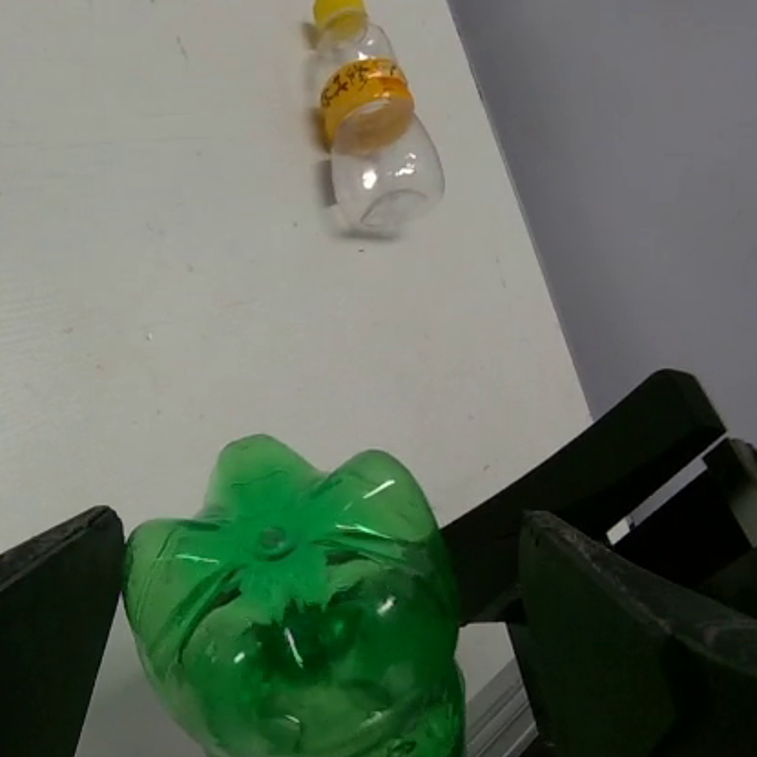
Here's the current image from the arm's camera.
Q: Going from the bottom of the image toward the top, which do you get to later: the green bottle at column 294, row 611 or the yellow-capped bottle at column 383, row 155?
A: the yellow-capped bottle
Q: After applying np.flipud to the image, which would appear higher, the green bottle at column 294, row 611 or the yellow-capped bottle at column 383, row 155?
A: the green bottle
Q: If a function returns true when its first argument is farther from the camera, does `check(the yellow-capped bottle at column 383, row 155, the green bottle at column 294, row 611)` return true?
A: yes
